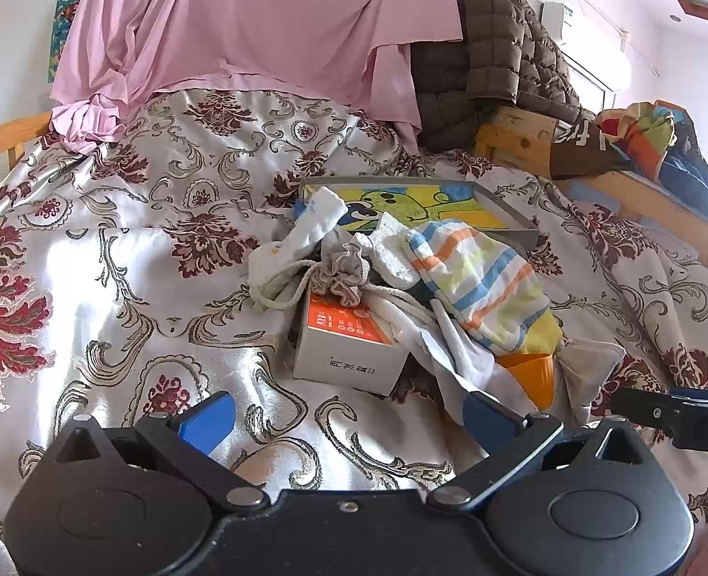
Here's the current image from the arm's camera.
How far back from the lens is the small box located at x=345, y=348?
A: 46.9 centimetres B: 24.3 centimetres
B
Which is further off, the surface at x=436, y=29 or the bed located at x=109, y=267?
A: the surface at x=436, y=29 B: the bed located at x=109, y=267
A
Is the surface at x=158, y=75 nearer than 60 centimetres to the camera or not?
A: No B: Yes
A
Depth-wise, the surface at x=397, y=271 or the surface at x=575, y=233: which comes first?
A: the surface at x=397, y=271 B: the surface at x=575, y=233
A
Quick one: depth of the surface at x=343, y=86?
A: 101.9 centimetres B: 51.4 centimetres C: 143.4 centimetres D: 72.4 centimetres
A
